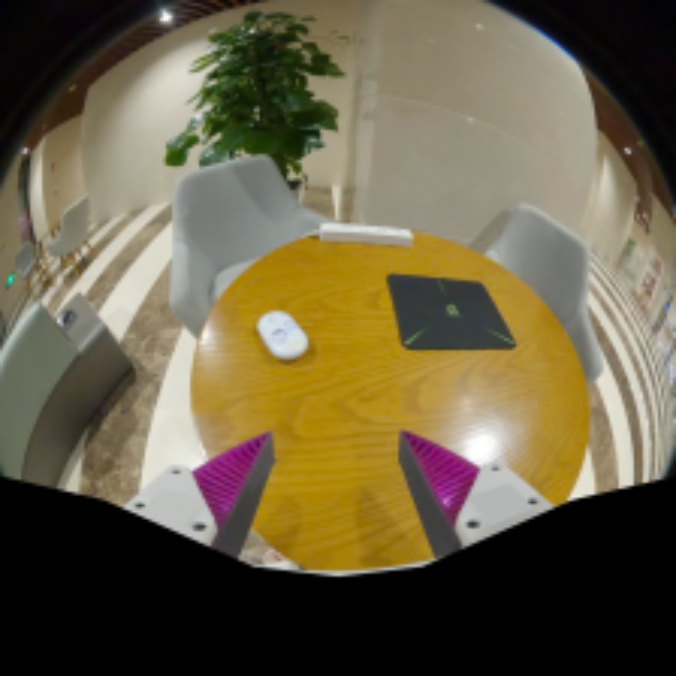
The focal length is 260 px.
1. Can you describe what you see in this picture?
Two purple-padded gripper fingers reach over a round wooden table holding a white mouse-like object, a black mat and a long white object, with grey chairs and a leafy plant behind it.
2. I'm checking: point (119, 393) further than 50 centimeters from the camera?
Yep.
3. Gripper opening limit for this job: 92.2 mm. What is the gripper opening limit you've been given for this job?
The gripper opening limit is 92.2 mm.
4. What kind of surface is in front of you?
A wooden tabletop.
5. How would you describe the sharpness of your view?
Slightly blurry and low resolution.
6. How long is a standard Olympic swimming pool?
An Olympic swimming pool is 50 metres long.
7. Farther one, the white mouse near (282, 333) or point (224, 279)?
point (224, 279)
